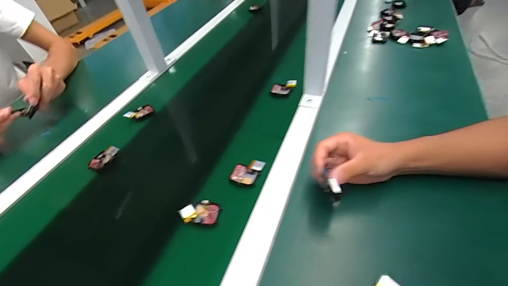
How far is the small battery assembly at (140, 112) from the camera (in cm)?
55.8
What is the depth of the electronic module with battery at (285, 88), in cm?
56.0
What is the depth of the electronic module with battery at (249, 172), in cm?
41.4
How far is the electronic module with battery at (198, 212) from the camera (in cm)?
36.4
